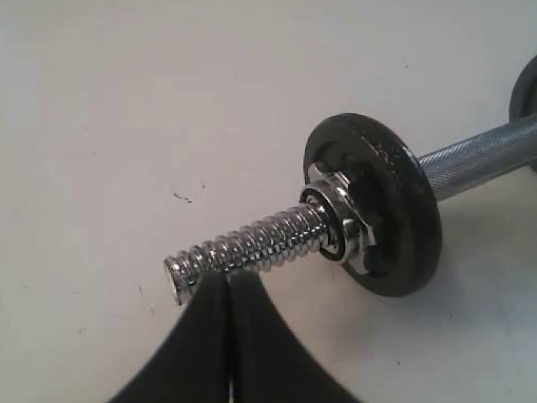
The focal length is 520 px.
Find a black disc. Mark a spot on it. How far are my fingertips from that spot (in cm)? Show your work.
Where the fingertips would meet: pixel (228, 309), depth ≈ 12.0 cm
Black disc: pixel (350, 141), depth ≈ 21.5 cm
Ahead = object depth − fingertip depth = 21.5 − 12.0 = 9.5 cm
Right of the fingertips ≈ 5.2 cm
Down from the fingertips ≈ -4.4 cm
Straight-line distance = √(ahead² + right² + down²) = √(9.5² + 5.2² + (-4.4)²) = 11.7 cm
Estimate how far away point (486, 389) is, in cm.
21.0
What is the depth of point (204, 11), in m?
0.498
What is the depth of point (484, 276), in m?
0.254
